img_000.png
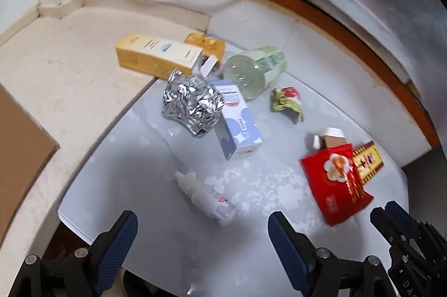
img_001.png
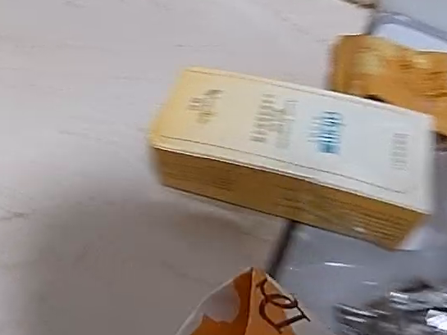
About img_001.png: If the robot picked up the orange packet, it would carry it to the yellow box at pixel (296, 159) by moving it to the left in the frame.
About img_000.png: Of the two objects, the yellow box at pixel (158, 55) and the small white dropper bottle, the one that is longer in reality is the yellow box.
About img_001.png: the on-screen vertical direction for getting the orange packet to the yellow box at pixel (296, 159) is down
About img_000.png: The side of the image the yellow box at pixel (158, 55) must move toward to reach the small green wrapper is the right.
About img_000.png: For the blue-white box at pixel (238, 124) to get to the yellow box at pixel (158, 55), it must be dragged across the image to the left.
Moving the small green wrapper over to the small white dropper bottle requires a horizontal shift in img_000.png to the left.
